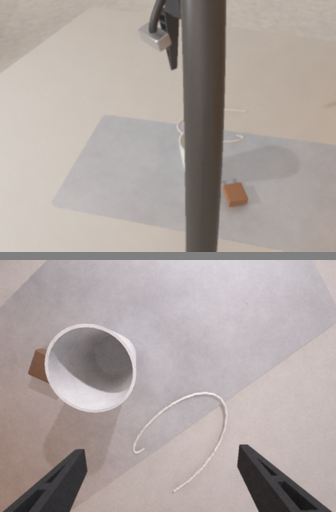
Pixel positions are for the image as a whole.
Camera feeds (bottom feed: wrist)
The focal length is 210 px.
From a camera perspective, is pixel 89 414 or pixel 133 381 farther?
pixel 89 414

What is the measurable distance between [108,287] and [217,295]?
0.460 feet

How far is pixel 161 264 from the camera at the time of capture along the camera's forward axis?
0.260 meters

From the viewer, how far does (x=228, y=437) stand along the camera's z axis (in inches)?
13.09

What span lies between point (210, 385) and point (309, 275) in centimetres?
18.8

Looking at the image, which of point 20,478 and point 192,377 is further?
point 20,478

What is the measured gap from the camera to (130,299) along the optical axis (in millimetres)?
271

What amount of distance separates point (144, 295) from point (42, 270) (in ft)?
0.426

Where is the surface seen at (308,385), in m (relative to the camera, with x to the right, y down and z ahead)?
(0.210, 0.000, 0.310)

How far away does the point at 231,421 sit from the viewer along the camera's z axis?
12.79 inches

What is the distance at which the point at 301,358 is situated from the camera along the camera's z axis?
29.8 centimetres

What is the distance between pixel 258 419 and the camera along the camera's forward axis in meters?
0.325

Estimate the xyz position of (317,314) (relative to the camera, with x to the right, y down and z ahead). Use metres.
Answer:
(0.201, -0.096, 0.280)

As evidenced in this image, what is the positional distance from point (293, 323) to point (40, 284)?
0.336 meters

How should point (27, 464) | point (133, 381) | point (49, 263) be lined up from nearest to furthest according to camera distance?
1. point (133, 381)
2. point (49, 263)
3. point (27, 464)

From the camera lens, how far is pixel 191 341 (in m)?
0.287

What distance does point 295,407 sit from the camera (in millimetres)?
320
